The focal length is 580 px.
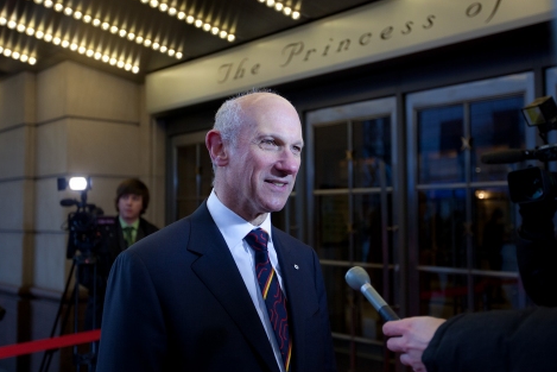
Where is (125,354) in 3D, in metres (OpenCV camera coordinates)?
(-0.37, 0.41, 1.40)

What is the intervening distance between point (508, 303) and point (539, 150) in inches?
65.8

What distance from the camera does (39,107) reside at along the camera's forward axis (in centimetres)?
584

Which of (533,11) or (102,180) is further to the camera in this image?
(102,180)

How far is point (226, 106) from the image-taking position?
1.66m

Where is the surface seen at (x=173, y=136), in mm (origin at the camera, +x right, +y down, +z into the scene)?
(-1076, -513, 5931)

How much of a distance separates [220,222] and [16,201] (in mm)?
5020

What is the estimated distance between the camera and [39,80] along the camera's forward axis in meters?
5.84

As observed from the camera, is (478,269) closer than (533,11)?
No

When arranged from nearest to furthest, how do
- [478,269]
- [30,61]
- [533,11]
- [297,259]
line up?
[297,259] < [533,11] < [478,269] < [30,61]

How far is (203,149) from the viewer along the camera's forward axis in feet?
18.5

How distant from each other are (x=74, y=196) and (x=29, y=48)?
1406 millimetres

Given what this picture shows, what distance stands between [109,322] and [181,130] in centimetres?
448

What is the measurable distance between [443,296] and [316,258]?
2256mm

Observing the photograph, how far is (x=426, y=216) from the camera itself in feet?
13.1

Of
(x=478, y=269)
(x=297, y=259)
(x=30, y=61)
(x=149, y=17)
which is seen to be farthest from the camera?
(x=30, y=61)

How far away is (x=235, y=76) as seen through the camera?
16.0 feet

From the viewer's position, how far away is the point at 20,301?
5.72 meters

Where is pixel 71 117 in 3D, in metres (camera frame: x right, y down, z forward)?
(-1.96, -0.65, 5.46)

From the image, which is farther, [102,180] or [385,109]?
[102,180]

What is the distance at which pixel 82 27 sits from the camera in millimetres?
4723

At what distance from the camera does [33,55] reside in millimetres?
5365

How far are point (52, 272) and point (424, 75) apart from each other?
3.90 meters
